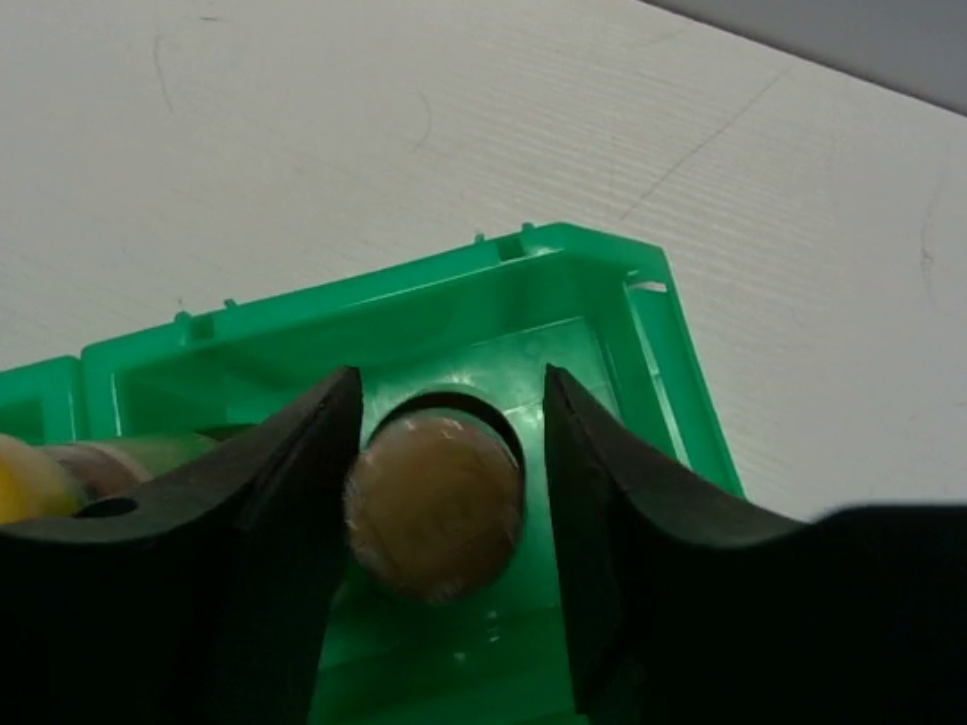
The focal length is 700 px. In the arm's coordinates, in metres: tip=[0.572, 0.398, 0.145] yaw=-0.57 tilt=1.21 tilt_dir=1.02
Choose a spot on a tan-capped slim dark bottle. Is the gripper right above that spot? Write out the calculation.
Tan-capped slim dark bottle: at (436, 502)
Spot straight below the gripper: (476, 448)
Gap right in the picture ≈ 0.001 m
Gap up in the picture ≈ -0.026 m
Picture right, in the arm's axes = (cos(yaw), sin(yaw)) = (cos(-0.57), sin(-0.57)) = (0.842, -0.540)
Picture up, in the arm's axes = (-sin(yaw), cos(yaw)) = (0.540, 0.842)
Move = gap right · picture right + gap up · picture up = 0.001 · (0.842, -0.540) + (-0.026) · (0.540, 0.842) = (-0.013, -0.022) m
Target = tip + move = (0.572, 0.398) + (-0.013, -0.022) = (0.559, 0.376) m
Length of the move = √((-0.013)² + (-0.022)²) = 0.026 m
Lined up (within 0.02 m)? 0.026 ≥ 0.02, so no
